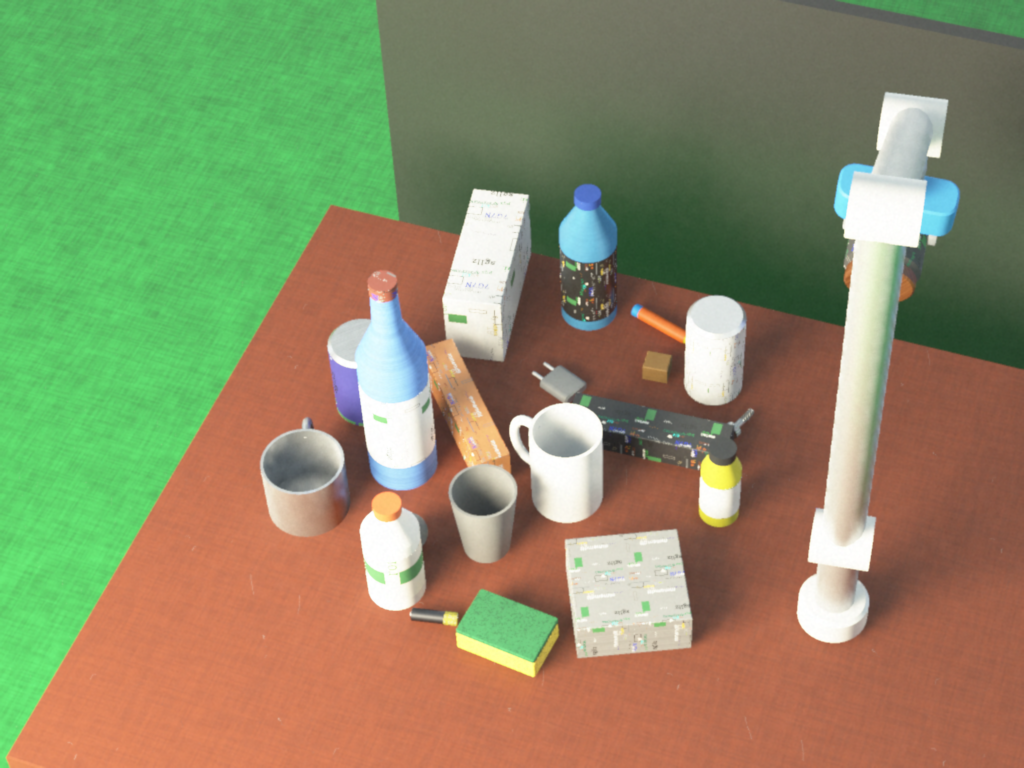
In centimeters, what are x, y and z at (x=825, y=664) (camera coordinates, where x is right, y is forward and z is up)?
(32.6, 225.9, -29.2)

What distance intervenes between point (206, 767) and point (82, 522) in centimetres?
116.1

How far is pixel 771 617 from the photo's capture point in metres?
2.30

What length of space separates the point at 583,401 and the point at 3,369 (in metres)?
1.39

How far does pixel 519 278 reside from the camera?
2.59 m

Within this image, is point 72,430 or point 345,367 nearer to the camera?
point 345,367

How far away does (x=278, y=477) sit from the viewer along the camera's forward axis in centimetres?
242.5

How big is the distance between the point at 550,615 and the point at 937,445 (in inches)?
19.74

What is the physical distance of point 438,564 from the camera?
236.0 centimetres

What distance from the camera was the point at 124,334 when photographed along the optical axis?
139.74 inches

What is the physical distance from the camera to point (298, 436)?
2.40m

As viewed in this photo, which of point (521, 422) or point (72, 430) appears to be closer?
point (521, 422)

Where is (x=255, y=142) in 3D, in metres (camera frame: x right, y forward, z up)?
(-0.454, 3.838, 0.427)

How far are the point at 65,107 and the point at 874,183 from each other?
2424 millimetres

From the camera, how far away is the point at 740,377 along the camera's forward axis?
2477 mm

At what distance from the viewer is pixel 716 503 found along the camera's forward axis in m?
2.35
